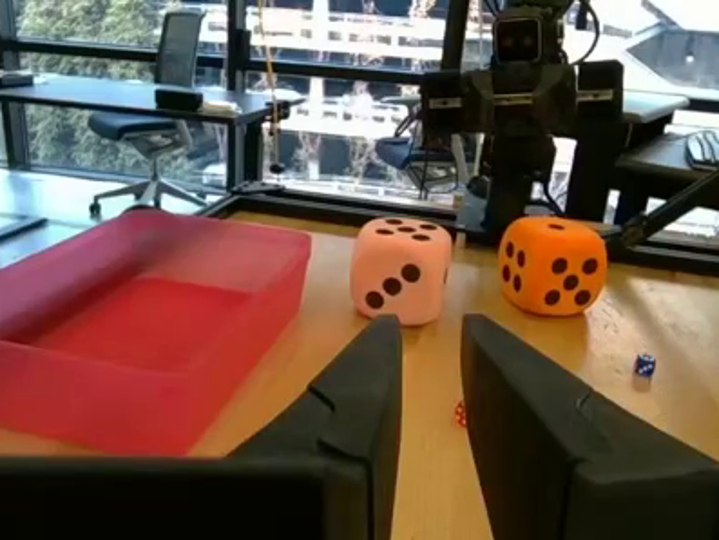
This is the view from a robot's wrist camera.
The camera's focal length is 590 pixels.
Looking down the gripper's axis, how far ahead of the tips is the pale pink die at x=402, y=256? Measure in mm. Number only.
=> 391
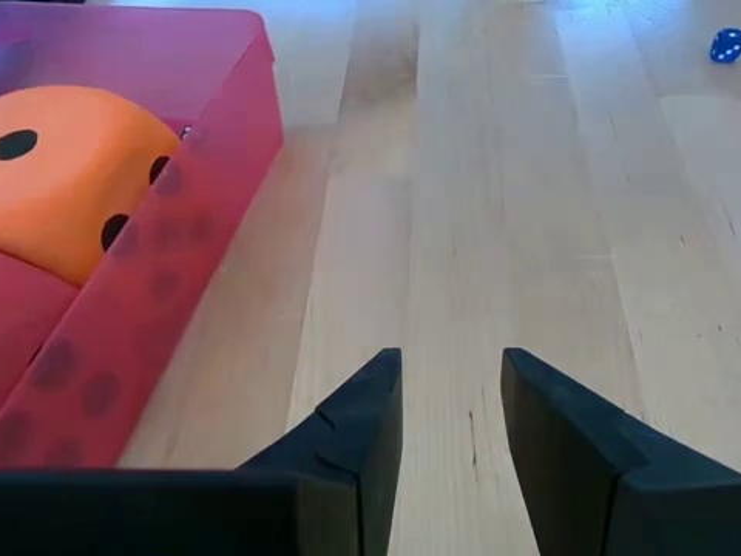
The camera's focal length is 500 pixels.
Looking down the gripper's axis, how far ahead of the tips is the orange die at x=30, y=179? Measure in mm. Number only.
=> 75
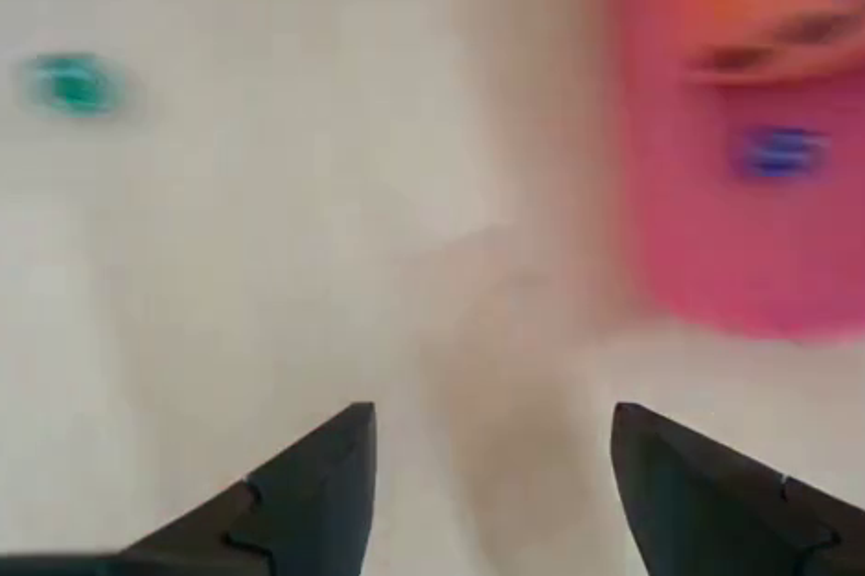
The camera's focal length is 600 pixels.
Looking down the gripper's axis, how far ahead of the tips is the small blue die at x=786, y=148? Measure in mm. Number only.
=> 102
